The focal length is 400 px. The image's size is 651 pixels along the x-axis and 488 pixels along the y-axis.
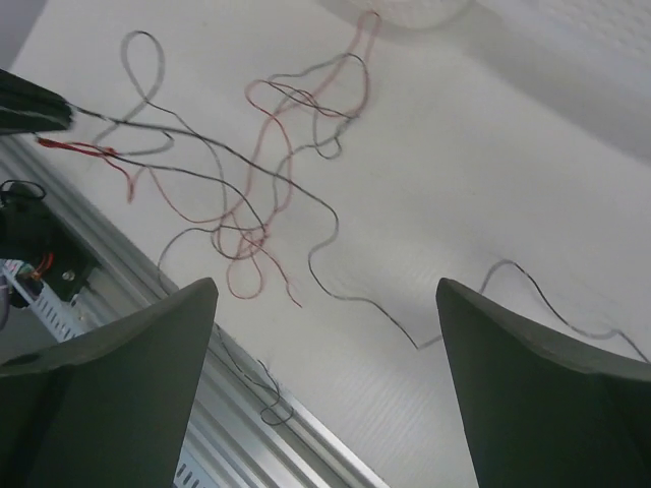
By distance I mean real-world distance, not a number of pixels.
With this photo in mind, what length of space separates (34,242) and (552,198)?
582 millimetres

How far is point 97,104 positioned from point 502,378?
0.615 metres

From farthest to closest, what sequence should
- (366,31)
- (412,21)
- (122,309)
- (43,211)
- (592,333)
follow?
(43,211)
(122,309)
(366,31)
(412,21)
(592,333)

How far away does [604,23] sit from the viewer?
0.333m

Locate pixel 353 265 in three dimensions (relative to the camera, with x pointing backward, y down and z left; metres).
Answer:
(-0.390, 0.016, -0.026)

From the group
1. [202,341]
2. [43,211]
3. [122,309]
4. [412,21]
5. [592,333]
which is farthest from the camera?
[43,211]

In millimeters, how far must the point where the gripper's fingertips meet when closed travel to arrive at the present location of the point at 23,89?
149

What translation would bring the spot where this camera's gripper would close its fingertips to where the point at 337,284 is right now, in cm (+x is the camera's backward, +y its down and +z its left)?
(-24.4, 1.7, -1.2)

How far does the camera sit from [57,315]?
51.5cm

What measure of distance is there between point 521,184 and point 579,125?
6.8 cm

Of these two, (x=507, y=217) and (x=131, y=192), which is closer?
(x=507, y=217)

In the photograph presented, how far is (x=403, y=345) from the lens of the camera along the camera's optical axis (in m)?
0.365

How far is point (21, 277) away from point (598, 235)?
27.05 inches

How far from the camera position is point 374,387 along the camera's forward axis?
0.370 meters

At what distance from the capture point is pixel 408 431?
355 millimetres

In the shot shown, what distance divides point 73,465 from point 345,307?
32.4 cm

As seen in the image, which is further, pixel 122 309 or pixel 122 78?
pixel 122 78

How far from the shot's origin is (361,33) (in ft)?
1.375

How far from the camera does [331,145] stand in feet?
1.359

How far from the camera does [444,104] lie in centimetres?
38.0

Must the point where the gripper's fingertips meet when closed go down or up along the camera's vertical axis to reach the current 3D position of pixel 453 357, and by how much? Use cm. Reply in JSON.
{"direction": "down", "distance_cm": 1.9}

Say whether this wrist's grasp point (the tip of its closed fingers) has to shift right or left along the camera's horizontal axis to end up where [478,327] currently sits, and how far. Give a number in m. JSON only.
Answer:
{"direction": "right", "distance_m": 0.044}

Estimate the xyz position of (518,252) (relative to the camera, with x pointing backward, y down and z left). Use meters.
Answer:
(-0.343, 0.003, -0.166)

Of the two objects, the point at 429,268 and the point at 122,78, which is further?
the point at 122,78

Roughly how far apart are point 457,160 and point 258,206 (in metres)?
0.209

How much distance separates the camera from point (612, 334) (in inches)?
12.29

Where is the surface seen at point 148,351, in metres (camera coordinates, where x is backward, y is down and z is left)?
(-0.097, 0.025, 0.044)
